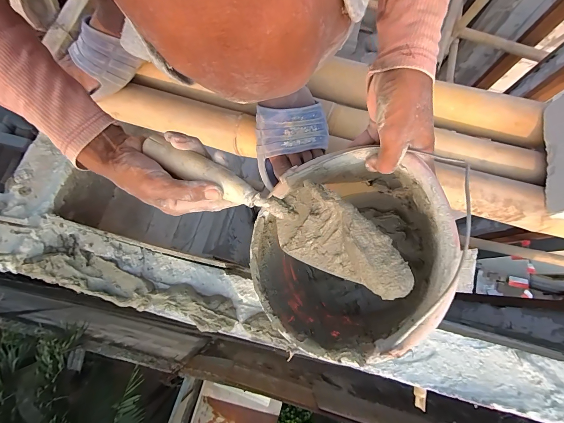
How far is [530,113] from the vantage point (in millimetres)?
475

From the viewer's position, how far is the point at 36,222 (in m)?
0.47

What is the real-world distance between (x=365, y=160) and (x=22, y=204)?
1.961 ft

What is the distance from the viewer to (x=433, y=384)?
423mm

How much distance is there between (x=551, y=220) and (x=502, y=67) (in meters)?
2.44

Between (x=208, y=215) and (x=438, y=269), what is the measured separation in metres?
1.14

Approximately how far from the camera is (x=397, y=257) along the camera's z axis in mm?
266

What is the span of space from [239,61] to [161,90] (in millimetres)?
467

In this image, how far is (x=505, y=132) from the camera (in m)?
0.48

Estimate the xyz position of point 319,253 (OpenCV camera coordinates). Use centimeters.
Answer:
(4.2, 4.8, 30.6)

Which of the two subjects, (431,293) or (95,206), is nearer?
(431,293)

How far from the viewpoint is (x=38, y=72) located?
0.896ft

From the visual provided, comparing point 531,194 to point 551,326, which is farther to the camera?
point 551,326

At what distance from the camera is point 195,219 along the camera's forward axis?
3.772 ft

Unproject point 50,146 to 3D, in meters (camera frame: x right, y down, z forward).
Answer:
(-0.444, -0.125, 0.524)

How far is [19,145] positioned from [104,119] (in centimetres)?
195.9

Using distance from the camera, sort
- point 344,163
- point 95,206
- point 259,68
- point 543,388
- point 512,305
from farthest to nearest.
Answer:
point 512,305 > point 95,206 > point 543,388 > point 344,163 > point 259,68

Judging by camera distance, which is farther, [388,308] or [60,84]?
[388,308]

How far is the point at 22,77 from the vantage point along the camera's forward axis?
0.868 ft

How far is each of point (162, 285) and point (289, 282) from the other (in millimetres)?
226

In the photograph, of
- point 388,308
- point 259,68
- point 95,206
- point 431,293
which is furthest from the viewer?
point 95,206

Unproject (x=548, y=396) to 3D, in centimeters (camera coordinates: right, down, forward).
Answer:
(40.4, 28.1, 41.3)

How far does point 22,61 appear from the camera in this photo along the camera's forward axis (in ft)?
0.87
